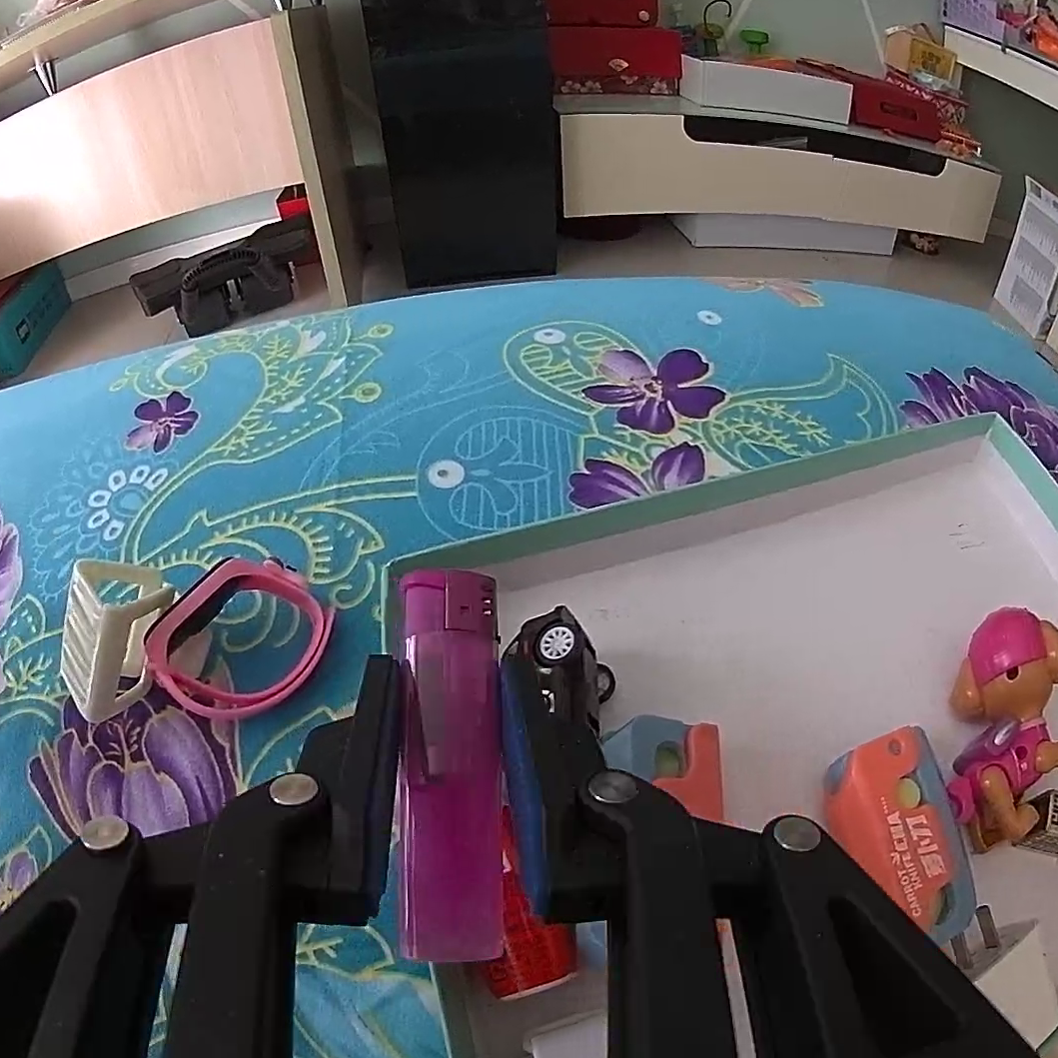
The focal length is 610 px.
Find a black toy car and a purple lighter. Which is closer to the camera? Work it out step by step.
Black toy car: at (574, 683), depth ~ 15.8 cm
Purple lighter: at (453, 665), depth ~ 12.0 cm
Depths: 12.0 < 15.8
Closer to the camera: purple lighter
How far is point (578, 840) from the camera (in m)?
0.073
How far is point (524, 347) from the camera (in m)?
0.294
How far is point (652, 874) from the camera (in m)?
0.060
